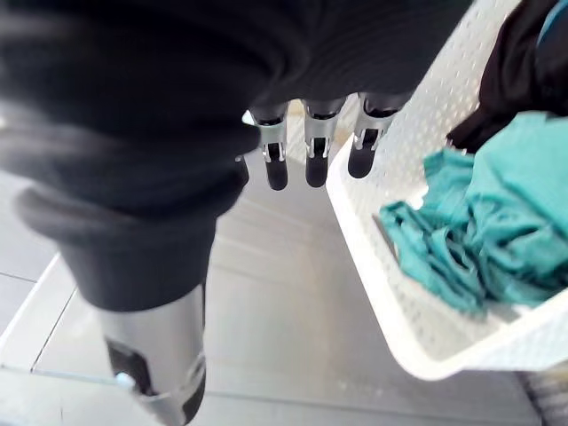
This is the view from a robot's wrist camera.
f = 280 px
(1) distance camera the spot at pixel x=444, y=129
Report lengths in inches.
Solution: 13.1 in
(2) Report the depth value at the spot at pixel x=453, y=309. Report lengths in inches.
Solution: 10.5 in
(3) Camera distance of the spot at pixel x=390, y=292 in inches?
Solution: 10.3 in
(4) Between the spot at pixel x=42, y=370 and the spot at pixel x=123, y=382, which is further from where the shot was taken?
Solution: the spot at pixel x=42, y=370
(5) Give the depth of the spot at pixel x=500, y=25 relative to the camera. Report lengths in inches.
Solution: 10.5 in
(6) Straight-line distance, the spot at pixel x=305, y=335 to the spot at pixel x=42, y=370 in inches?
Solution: 10.3 in
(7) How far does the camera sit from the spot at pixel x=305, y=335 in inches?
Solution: 13.9 in
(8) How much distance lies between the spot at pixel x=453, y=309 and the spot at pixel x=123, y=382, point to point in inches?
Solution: 11.4 in
